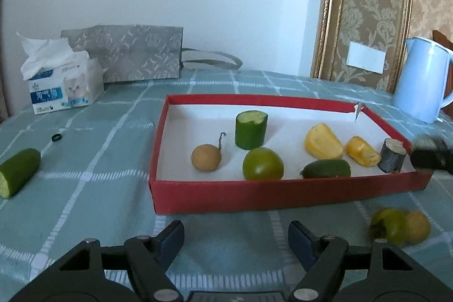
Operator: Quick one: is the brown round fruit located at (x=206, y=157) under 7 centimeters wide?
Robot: Yes.
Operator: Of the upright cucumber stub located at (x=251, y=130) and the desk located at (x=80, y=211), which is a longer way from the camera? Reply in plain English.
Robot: It's the upright cucumber stub.
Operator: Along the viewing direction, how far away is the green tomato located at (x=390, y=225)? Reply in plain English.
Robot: Close to 15.1 centimeters.
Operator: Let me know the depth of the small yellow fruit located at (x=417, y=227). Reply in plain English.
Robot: I'd say 15.7 centimeters.
